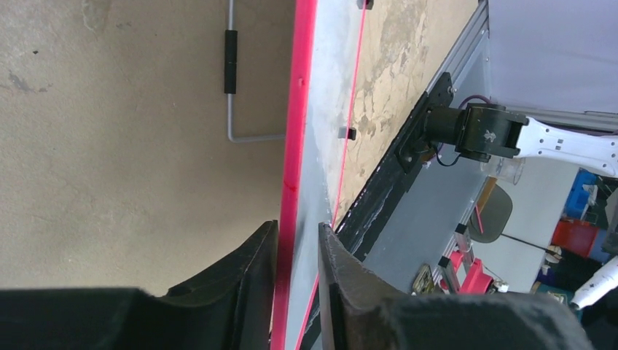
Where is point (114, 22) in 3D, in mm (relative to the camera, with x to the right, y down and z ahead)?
(-134, -104, 208)

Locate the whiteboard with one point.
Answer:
(328, 87)

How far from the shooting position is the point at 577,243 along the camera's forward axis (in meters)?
2.30

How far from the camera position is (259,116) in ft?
1.03

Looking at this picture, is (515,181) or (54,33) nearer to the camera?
(54,33)

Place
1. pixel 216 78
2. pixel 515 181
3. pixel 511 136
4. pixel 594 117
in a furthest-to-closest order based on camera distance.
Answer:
pixel 515 181 → pixel 594 117 → pixel 511 136 → pixel 216 78

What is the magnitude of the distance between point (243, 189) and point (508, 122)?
402 mm

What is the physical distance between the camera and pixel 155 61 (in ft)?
0.76

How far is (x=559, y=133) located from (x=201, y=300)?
0.56 m

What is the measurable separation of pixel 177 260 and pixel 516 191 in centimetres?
291.7

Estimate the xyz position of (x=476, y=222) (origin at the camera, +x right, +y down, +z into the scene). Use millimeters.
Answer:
(625, 170, 1193)

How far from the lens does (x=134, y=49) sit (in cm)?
22.0

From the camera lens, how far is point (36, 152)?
0.646 ft

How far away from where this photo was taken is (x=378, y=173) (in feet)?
1.68

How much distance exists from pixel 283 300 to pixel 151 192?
0.572 ft

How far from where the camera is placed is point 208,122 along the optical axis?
27.6 centimetres

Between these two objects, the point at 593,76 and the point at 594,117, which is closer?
the point at 593,76

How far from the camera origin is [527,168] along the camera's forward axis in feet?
8.61
